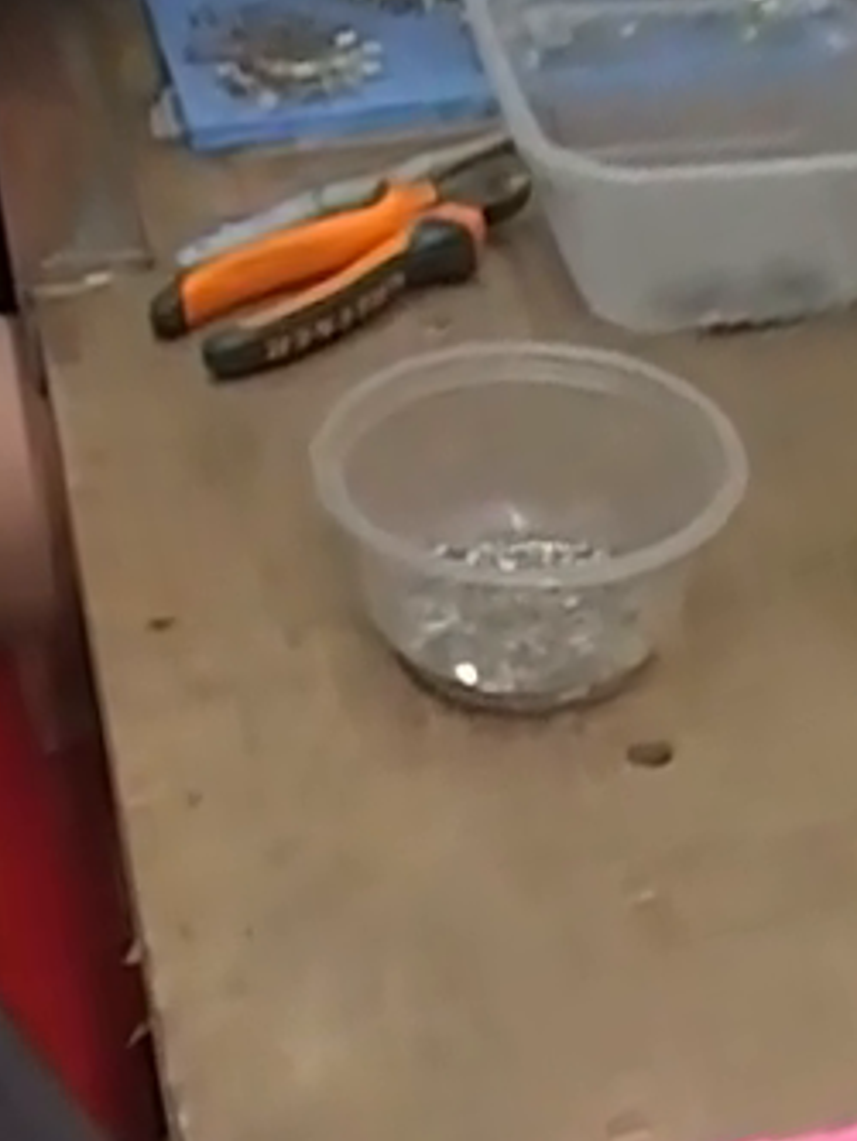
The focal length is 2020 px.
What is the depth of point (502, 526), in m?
0.540
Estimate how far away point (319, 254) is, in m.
0.720
